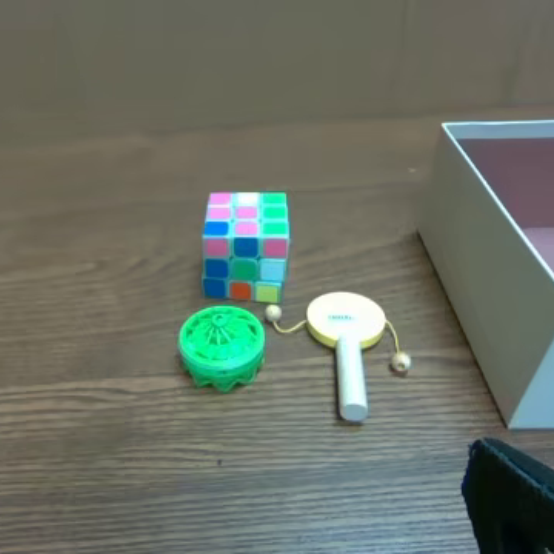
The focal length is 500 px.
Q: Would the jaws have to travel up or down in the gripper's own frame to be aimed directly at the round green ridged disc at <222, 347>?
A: down
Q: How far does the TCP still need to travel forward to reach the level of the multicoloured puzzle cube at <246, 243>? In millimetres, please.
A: 232
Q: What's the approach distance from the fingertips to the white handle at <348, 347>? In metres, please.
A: 0.185
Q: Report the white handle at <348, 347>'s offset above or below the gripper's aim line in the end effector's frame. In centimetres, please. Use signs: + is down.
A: 9.9
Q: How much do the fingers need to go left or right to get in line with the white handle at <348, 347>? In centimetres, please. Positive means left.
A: -7.5
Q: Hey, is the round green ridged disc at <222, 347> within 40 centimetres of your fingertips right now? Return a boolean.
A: True
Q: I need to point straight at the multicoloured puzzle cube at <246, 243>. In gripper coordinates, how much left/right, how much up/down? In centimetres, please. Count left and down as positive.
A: (-1.4, 5.1)
